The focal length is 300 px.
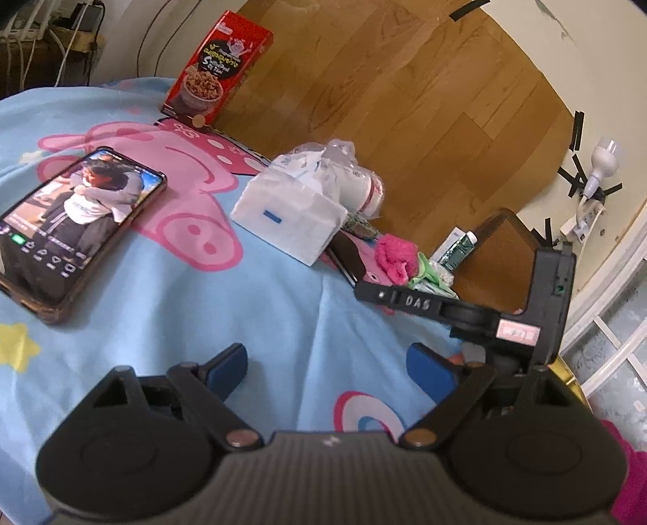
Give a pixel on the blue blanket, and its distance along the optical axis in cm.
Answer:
(169,307), 14.2 cm

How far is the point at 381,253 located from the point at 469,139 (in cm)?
35.0

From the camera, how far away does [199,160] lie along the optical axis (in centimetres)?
29.7

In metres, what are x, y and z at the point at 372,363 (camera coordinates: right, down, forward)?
(0.031, 0.066, 0.222)

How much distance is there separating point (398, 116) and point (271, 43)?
10.93 inches

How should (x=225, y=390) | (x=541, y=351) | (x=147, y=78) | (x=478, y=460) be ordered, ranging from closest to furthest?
1. (x=478, y=460)
2. (x=225, y=390)
3. (x=541, y=351)
4. (x=147, y=78)

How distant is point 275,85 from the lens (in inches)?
19.12

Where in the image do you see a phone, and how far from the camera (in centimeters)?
(76, 226), 12.2 centimeters

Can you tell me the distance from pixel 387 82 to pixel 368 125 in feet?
0.324

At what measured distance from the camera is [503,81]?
446mm

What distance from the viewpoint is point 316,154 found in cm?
32.3

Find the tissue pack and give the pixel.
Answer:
[290,218]

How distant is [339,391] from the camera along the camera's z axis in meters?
0.179

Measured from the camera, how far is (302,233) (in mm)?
255

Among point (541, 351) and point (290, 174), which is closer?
point (541, 351)

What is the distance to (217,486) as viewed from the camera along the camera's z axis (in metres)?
0.043

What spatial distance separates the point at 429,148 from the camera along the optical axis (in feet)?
1.773

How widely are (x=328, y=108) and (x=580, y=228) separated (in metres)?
0.642

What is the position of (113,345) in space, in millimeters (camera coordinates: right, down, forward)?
(-97, 31, 106)

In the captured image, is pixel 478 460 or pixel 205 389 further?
pixel 205 389
